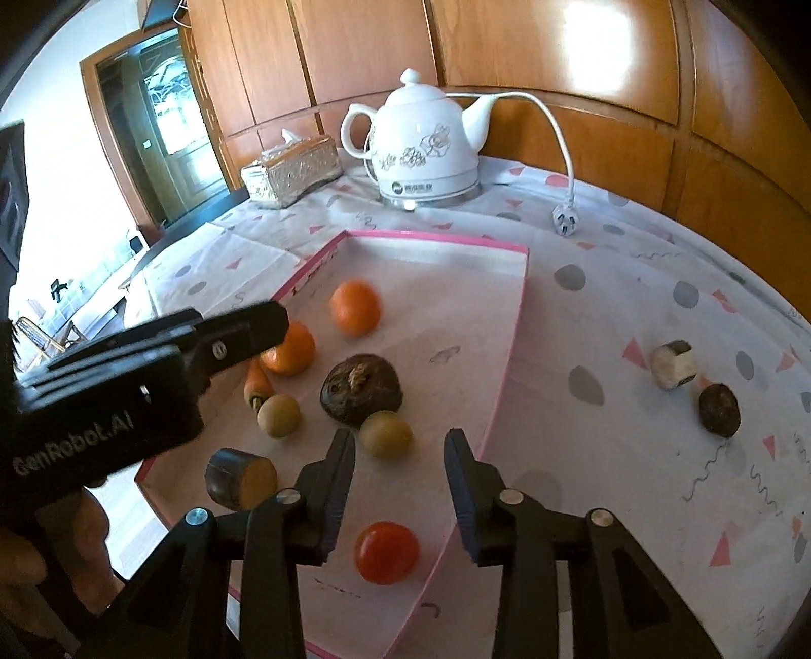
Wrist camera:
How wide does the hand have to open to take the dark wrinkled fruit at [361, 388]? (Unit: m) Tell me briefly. 0.047m or so.
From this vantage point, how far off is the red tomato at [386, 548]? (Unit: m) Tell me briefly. About 0.113m from the camera.
